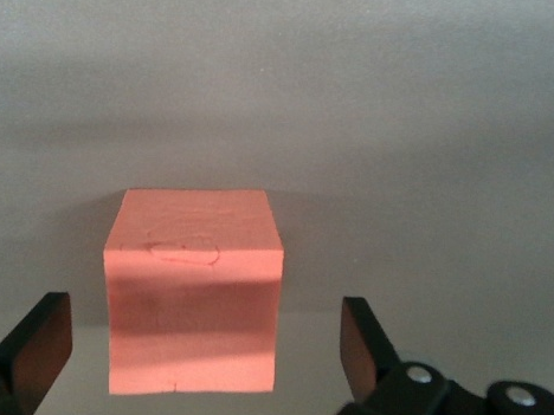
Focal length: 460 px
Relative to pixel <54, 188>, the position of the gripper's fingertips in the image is lower.
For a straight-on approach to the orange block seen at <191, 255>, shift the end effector 0.4 centimetres to the left and 2.8 centimetres up.
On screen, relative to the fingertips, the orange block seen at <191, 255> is higher.
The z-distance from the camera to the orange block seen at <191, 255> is 15.1 centimetres.
